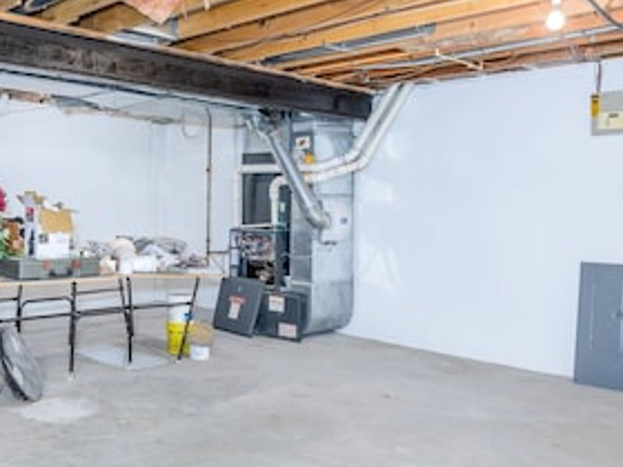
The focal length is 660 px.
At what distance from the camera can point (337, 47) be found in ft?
15.0

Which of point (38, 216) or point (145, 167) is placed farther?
point (145, 167)

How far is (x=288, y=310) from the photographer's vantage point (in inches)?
239

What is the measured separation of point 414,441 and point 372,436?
0.21 metres

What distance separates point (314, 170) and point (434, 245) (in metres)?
1.22

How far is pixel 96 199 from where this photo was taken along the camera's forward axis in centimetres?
702

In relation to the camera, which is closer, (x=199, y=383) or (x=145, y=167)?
(x=199, y=383)

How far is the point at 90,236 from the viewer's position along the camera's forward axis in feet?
22.9

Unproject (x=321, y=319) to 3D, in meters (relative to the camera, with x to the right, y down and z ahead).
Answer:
(0.05, 0.77, 6.22)

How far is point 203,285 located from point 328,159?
251cm

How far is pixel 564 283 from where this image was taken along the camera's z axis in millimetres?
5541

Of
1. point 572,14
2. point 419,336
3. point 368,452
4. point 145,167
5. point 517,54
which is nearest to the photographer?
point 368,452

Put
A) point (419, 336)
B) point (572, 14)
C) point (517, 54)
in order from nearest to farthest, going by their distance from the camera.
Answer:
point (572, 14)
point (517, 54)
point (419, 336)

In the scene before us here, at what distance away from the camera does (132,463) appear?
3.06 meters

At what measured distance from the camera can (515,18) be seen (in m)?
4.18

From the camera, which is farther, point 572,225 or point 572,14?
point 572,225

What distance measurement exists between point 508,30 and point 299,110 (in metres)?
1.82

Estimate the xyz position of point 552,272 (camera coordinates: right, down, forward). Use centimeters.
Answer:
(176, 29, 558)

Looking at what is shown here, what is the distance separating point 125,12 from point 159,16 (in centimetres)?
39

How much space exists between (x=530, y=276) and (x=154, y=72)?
10.9 ft

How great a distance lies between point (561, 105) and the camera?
555 centimetres

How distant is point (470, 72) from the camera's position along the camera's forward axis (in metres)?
5.76

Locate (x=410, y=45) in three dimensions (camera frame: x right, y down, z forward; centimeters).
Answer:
(62, -126, 467)
